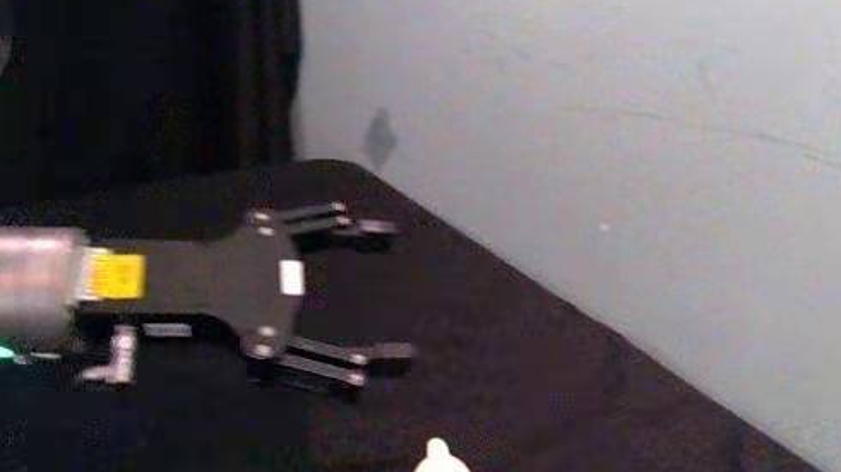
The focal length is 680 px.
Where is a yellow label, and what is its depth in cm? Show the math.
Location: (115, 272)
Opposite edges: (91, 276), (144, 276)
Size in pixels = 144 - 91 = 53 px
True size ~ 2.2 cm
Distance = focal length * true size / size in pixels = 680 * 2.2 / 53 = 28.2 cm
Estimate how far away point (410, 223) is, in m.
0.675
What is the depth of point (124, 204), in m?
0.690
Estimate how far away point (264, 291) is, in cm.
30.6
